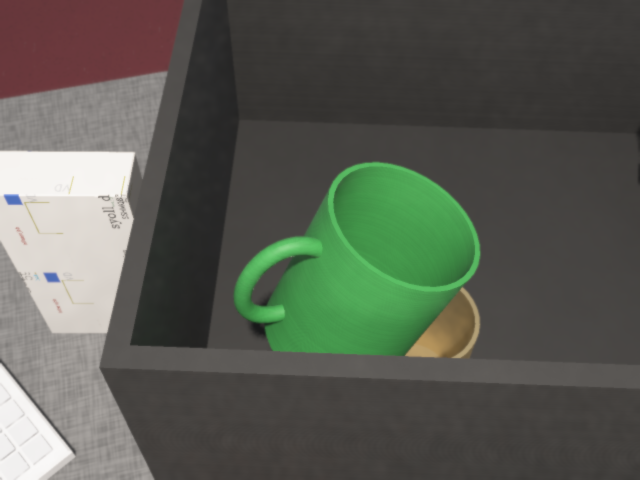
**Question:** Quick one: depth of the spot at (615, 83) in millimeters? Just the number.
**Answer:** 712

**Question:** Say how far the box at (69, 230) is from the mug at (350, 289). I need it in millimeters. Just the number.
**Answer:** 222

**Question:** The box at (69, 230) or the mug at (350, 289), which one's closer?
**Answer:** mug

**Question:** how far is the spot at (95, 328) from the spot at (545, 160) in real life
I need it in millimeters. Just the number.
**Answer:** 448

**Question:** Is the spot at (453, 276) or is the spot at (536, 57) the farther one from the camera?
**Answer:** spot at (536, 57)

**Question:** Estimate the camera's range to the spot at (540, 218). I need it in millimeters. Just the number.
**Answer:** 698

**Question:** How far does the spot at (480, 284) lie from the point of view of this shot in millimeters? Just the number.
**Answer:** 655

